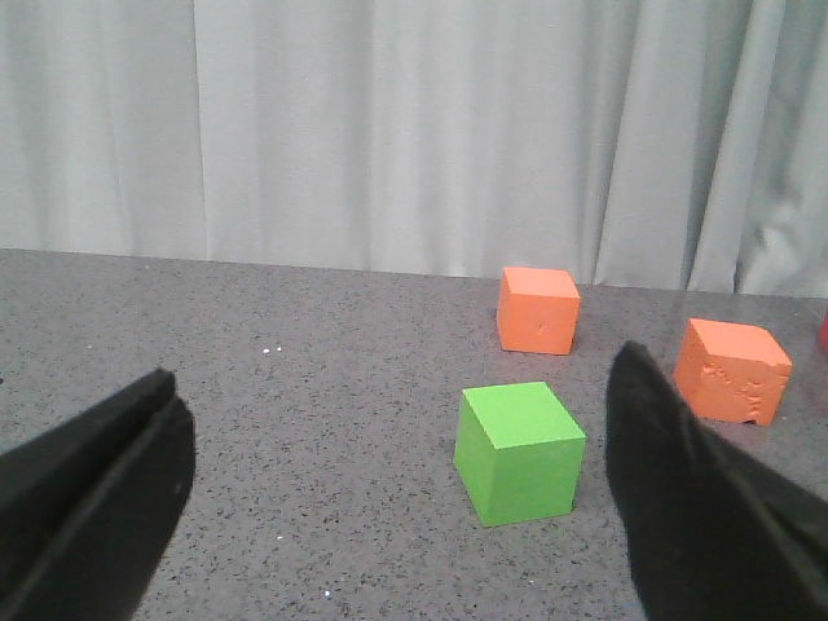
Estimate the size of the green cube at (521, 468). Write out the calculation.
Actual size ≈ 8.4 cm
Endpoints: (513, 385), (526, 520)
Apparent size = sqrt((526 - 513)^2 + (520 - 385)^2) = 136 px
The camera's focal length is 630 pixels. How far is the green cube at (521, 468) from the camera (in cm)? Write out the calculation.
Depth = focal length * actual size / apparent size = 630 * 8.4 / 136 = 38.9 cm
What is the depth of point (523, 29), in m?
0.626
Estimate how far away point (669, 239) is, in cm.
70.7
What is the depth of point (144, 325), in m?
0.588
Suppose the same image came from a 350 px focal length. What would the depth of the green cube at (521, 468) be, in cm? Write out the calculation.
Depth = focal length * actual size / apparent size = 350 * 8.4 / 136 = 21.6 cm
